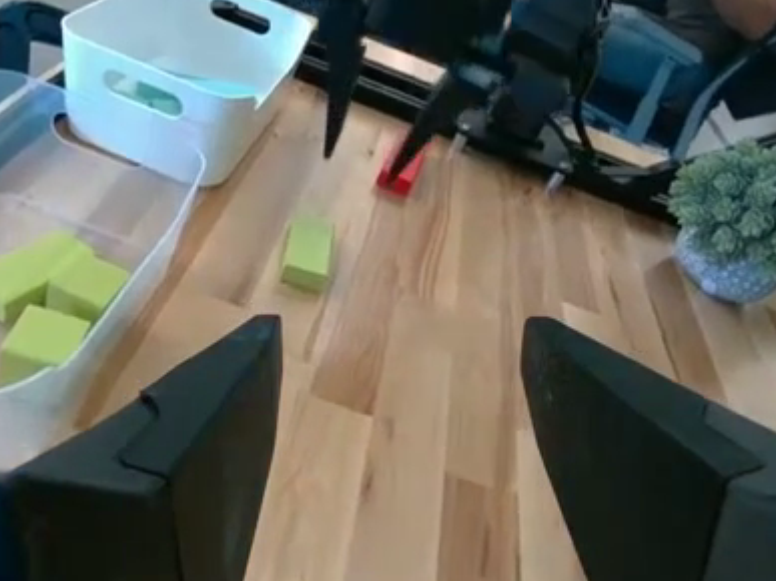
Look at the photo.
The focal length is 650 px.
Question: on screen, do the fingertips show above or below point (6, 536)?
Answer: Above.

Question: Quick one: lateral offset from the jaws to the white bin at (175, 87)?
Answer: Left: 12.7 centimeters.

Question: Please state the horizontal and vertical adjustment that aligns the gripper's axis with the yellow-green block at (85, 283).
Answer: Left: 14.6 centimeters; down: 7.7 centimeters.

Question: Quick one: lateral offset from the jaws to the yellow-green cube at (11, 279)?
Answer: Left: 18.5 centimeters.

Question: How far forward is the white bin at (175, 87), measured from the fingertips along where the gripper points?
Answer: Around 33.0 centimeters.

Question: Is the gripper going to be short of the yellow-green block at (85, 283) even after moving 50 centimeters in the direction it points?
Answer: No.

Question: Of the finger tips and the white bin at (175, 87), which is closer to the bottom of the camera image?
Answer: The finger tips.

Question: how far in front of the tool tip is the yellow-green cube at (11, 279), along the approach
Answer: Around 20.4 centimeters.

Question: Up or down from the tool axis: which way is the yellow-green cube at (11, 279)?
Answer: Down.

